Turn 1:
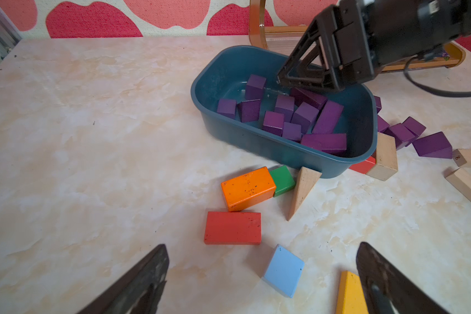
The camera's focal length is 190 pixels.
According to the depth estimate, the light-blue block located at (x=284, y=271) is 17.1 centimeters from the camera.
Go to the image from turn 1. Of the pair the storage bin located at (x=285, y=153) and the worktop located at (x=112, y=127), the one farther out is the worktop.
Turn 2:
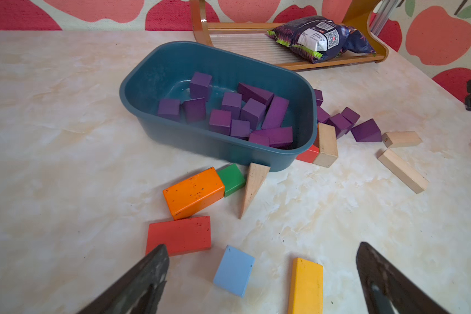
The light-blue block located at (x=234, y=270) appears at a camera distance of 16.7 centimeters.
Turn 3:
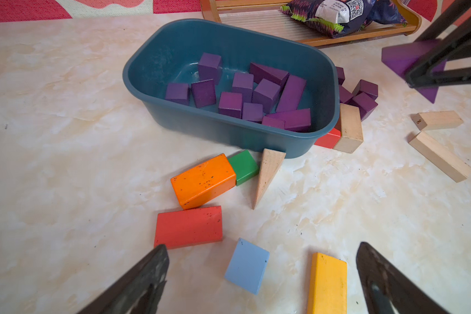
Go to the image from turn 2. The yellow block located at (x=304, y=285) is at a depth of 18.4 centimeters.
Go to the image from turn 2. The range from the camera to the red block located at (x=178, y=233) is 18.8 centimeters.
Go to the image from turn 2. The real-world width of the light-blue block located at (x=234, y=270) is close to 2.9 centimeters.
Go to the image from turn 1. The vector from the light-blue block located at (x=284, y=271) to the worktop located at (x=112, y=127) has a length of 29.4 centimeters.
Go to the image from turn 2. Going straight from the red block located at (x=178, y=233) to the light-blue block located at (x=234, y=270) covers 6.6 centimeters.
